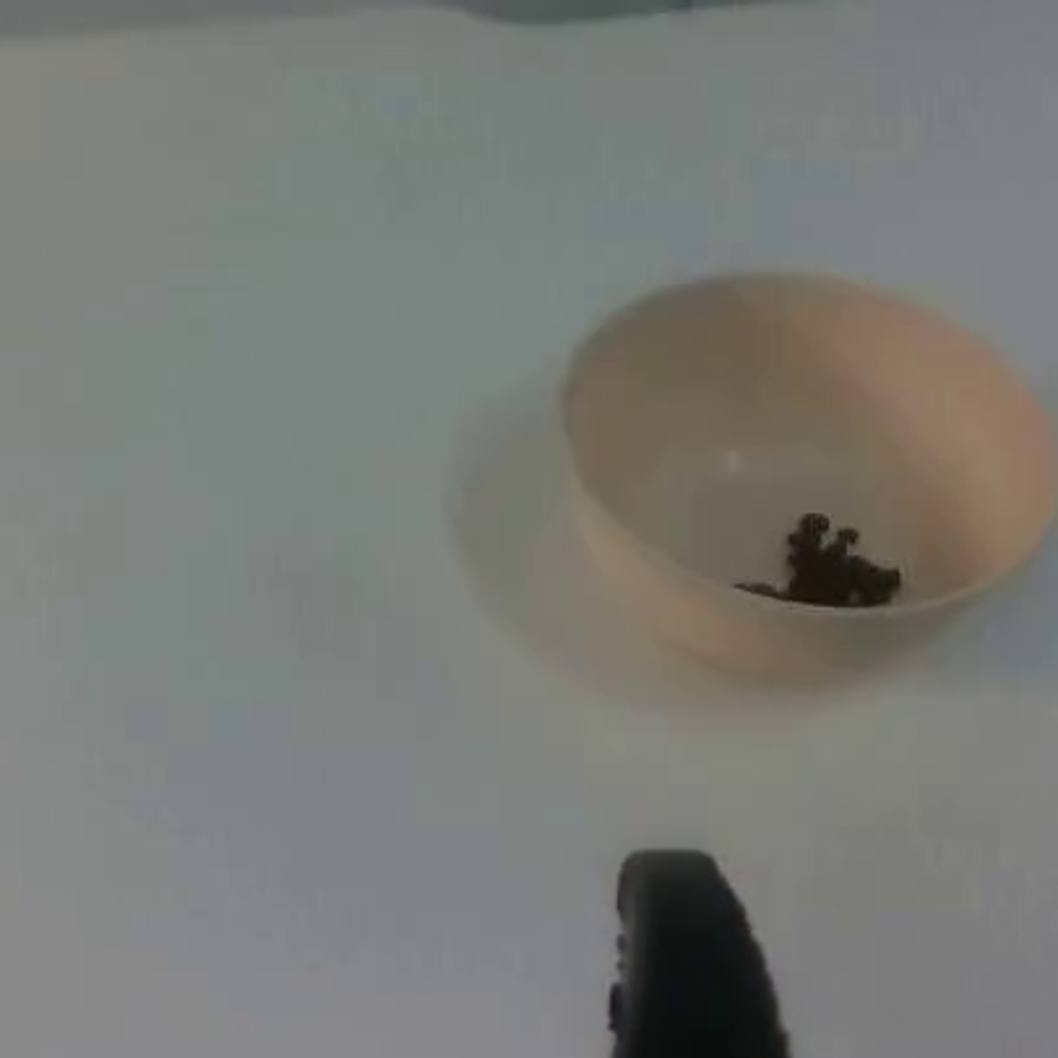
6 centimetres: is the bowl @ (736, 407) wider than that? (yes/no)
Yes.
